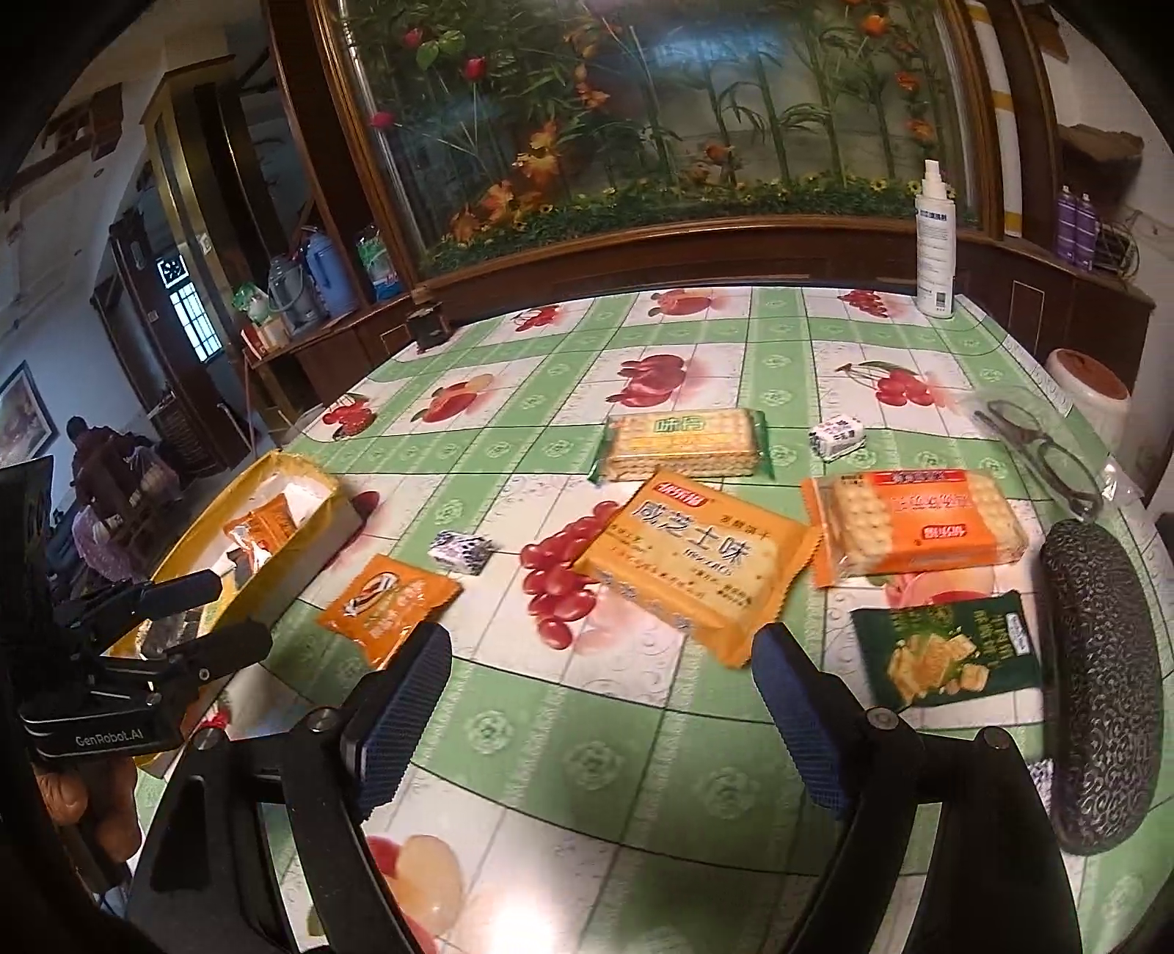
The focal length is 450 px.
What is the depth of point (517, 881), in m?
0.122
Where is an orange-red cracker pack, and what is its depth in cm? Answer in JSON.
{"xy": [918, 529], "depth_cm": 16.8}
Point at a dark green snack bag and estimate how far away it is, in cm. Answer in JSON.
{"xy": [947, 654], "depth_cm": 13.3}
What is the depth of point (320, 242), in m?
1.237
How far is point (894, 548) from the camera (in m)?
0.168
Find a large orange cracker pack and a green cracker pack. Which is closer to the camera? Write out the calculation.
Large orange cracker pack: at (698, 566), depth ≈ 19.1 cm
Green cracker pack: at (687, 445), depth ≈ 25.5 cm
Compare the depths: 19.1 < 25.5
Closer: large orange cracker pack
